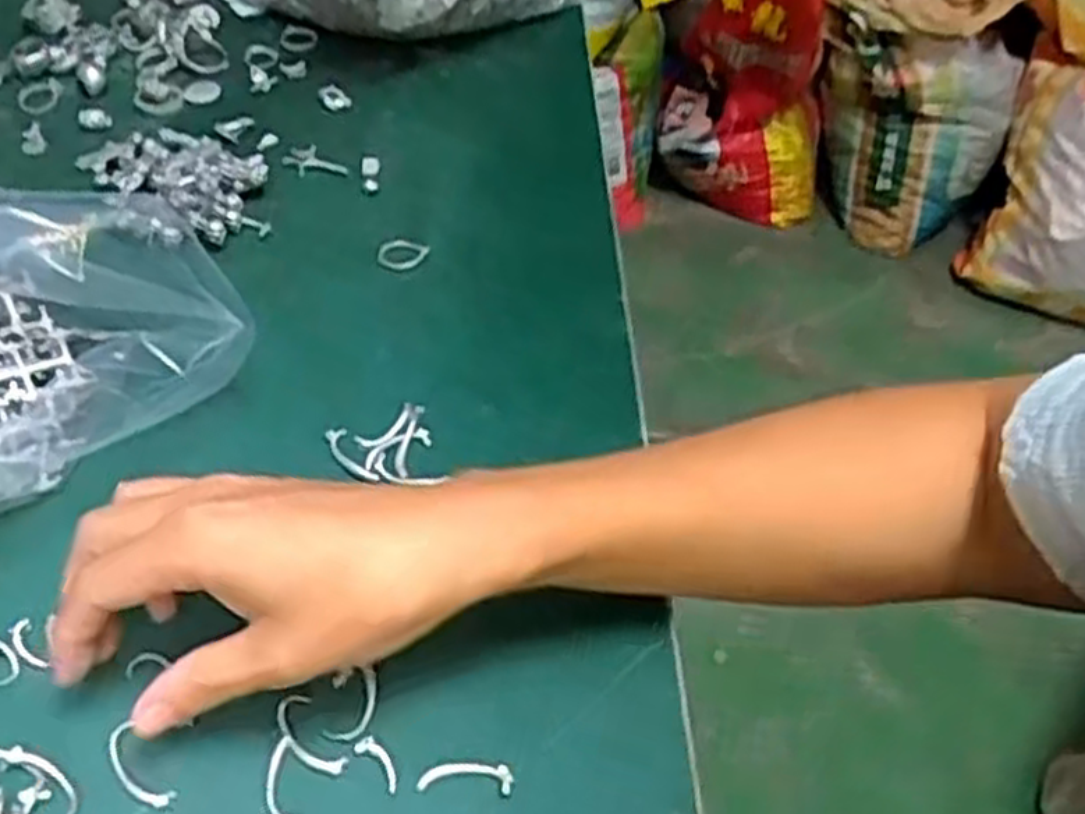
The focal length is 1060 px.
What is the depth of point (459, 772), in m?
0.333
